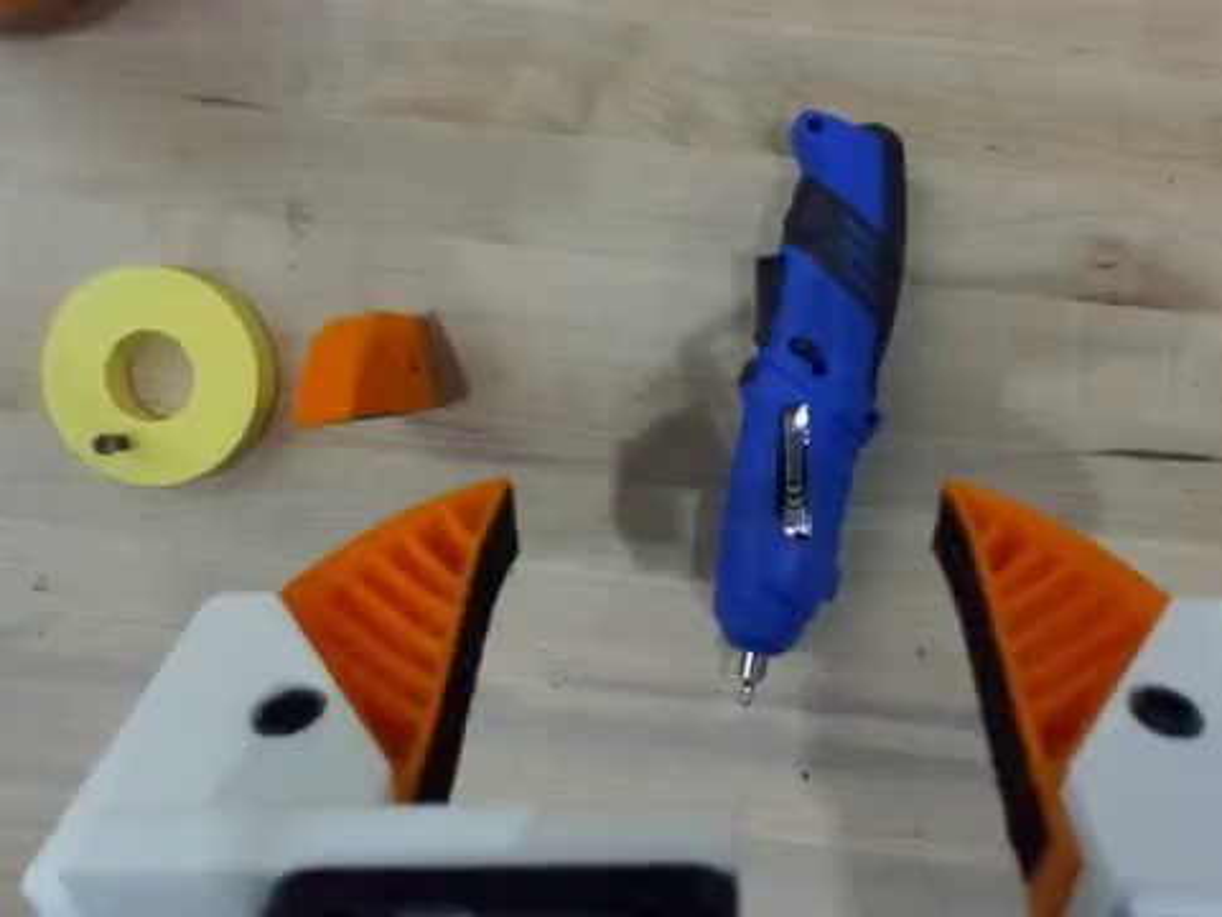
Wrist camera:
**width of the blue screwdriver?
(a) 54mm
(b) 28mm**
a

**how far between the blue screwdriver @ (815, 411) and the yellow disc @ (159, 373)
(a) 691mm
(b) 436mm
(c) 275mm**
c

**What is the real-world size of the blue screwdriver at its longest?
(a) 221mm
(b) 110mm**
a

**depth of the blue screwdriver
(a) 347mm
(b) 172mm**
a

